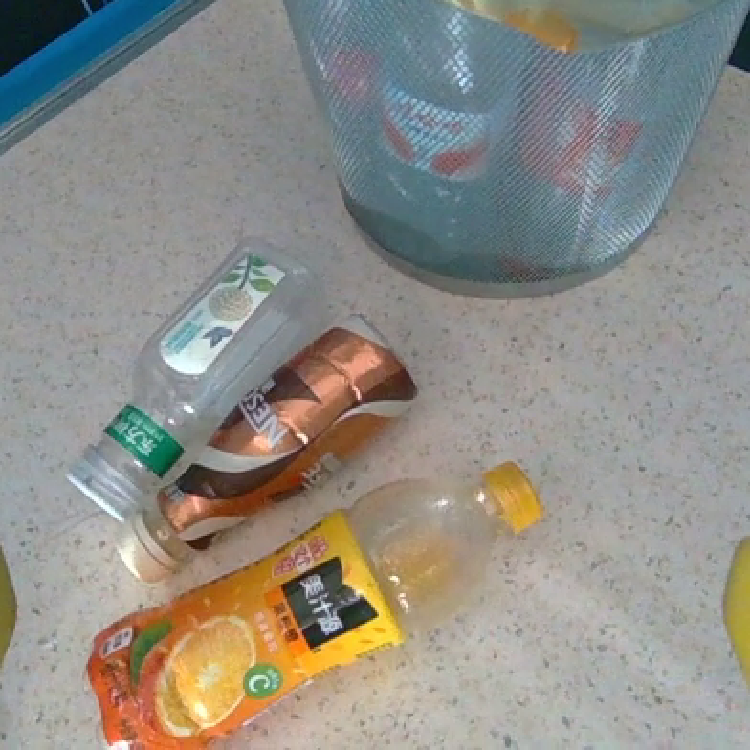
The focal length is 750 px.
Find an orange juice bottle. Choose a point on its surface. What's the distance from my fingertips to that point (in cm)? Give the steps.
Where the fingertips would meet: at (366, 576), depth ≈ 9.3 cm
Orange juice bottle: at (184, 672), depth ≈ 29.7 cm
Forward = object depth - fingertip depth = 29.7 - 9.3 = 20.4 cm
Right of the fingertips ≈ -6.9 cm
Down from the fingertips ≈ 11.5 cm
Total distance = √(forward² + right² + down²) = √(20.4² + (-6.9)² + 11.5²) = 24.4 cm
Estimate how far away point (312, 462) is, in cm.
36.2
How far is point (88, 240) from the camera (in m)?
0.52
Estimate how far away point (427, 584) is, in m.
0.32
